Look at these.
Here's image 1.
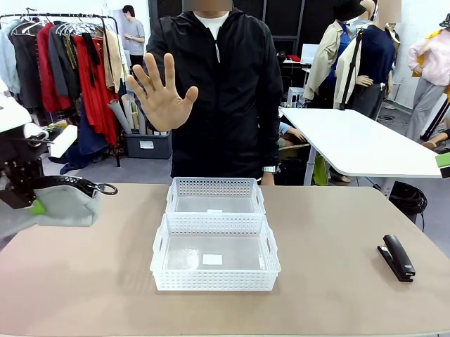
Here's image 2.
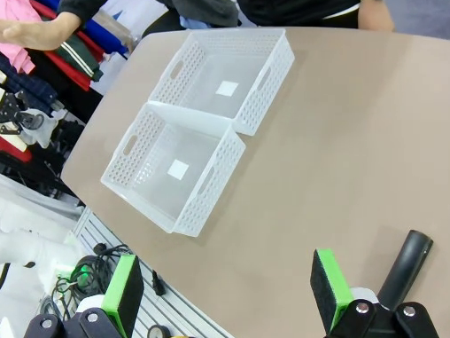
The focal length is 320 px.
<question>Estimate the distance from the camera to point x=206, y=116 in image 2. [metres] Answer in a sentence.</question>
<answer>The camera is 0.588m from point x=206, y=116 in image 2.</answer>
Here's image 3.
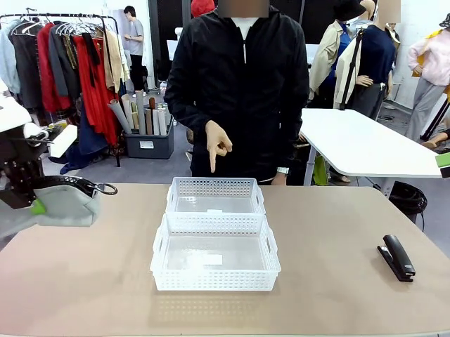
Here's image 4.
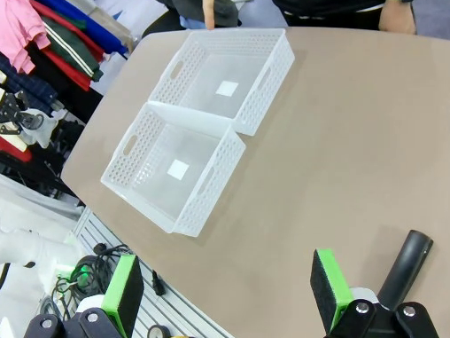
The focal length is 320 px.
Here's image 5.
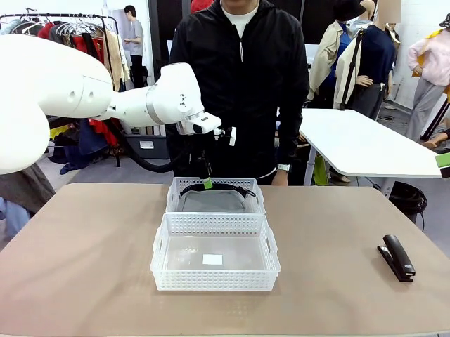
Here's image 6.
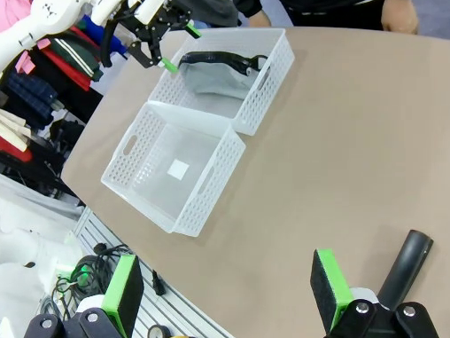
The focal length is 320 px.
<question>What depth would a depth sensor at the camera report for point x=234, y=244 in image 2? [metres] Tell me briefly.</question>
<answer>About 0.522m.</answer>
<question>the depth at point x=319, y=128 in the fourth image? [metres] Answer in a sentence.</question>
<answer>It's roughly 0.524m from the lens.</answer>
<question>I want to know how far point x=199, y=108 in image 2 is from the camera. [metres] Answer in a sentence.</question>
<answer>It's 0.722m away.</answer>
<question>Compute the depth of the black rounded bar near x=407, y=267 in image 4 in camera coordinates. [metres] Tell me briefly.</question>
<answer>0.320m or so.</answer>
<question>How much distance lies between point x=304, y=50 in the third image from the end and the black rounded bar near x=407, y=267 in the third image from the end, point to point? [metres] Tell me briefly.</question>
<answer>Close to 0.464m.</answer>
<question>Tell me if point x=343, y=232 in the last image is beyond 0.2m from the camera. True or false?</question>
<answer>True</answer>
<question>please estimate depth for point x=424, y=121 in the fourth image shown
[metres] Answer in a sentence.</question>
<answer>It's roughly 0.419m from the lens.</answer>
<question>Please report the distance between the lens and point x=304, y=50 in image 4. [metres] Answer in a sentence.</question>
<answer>Point x=304, y=50 in image 4 sits about 0.616m away.</answer>
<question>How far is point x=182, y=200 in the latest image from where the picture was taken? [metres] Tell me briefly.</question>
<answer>Looks like 0.631m.</answer>
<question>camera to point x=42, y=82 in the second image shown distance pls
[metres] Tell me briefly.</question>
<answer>1.732m or so.</answer>
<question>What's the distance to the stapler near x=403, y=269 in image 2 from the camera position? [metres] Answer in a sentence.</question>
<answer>It's roughly 0.320m from the lens.</answer>
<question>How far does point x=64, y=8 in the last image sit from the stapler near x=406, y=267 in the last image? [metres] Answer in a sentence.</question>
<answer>They're about 0.649m apart.</answer>
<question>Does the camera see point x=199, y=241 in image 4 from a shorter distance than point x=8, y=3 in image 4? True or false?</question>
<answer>True</answer>
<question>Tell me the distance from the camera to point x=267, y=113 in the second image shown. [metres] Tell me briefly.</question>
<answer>Roughly 0.601m from the viewpoint.</answer>
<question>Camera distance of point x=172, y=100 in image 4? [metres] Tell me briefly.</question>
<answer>Somewhere near 0.761m.</answer>
